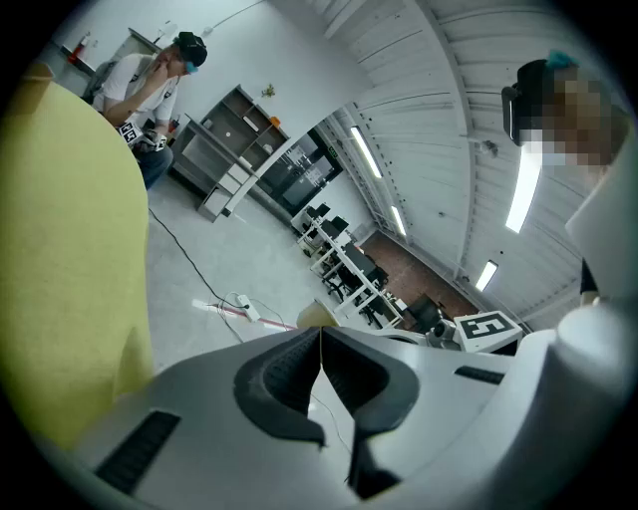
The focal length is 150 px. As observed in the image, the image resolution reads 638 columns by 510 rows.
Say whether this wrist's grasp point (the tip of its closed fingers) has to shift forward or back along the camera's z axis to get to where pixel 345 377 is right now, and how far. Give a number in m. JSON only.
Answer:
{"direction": "back", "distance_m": 0.032}

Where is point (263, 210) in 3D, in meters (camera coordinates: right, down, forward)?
(-1.409, -1.106, 3.635)

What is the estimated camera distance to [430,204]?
2672 mm

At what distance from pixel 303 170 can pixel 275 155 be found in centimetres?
251.3

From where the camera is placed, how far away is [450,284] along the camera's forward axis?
3462 millimetres

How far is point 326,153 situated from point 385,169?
5.802 feet

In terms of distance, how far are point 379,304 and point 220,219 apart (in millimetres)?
4045

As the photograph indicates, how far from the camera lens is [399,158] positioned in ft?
7.93

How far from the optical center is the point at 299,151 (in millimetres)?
3549

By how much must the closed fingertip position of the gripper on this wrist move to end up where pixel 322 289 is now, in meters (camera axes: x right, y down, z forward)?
(0.060, 0.624, 2.694)

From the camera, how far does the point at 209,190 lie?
4.762 ft

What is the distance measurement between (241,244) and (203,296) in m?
0.95

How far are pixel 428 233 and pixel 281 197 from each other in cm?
415.5

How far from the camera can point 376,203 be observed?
177.16 inches

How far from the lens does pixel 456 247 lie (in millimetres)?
2788

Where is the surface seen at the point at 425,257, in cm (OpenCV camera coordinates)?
(341.1, 11.8, 424.6)

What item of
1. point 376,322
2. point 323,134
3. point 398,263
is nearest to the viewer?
point 323,134

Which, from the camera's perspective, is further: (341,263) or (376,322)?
(376,322)

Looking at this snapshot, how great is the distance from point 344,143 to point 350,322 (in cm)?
391.4

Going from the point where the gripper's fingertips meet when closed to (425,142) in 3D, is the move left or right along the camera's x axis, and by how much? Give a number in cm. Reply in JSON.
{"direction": "right", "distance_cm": 158.4}

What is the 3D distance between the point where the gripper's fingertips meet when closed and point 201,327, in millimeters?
910

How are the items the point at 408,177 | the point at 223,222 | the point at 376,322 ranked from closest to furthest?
the point at 223,222 < the point at 408,177 < the point at 376,322

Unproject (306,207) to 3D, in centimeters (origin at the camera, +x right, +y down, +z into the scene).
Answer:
(-36.4, -136.6, 431.5)

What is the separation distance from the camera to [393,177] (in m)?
3.05

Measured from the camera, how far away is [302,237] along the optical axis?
3884mm

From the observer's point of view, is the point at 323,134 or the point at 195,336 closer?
the point at 195,336

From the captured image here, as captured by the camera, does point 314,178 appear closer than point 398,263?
Yes
